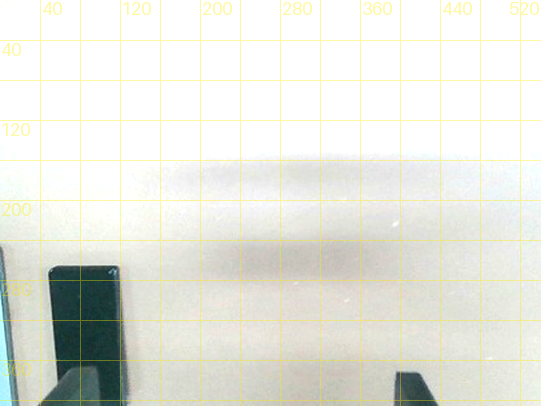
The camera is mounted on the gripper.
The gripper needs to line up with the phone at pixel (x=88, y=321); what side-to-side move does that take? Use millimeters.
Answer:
left: 192 mm
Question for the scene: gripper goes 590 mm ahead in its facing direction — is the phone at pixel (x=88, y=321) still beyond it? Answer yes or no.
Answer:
no
